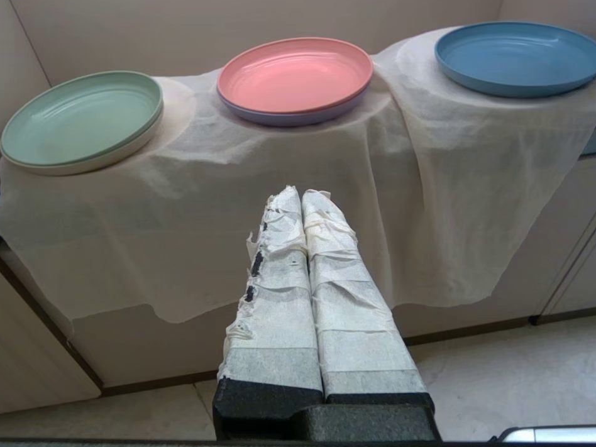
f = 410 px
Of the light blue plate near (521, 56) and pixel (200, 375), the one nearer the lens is the light blue plate near (521, 56).
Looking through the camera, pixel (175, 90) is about 577 mm away.
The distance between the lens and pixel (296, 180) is 474 mm.
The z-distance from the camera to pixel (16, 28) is 609 mm.
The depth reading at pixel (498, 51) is 603 mm.
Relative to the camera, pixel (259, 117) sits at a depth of 470 mm.
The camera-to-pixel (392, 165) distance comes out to 499 mm.
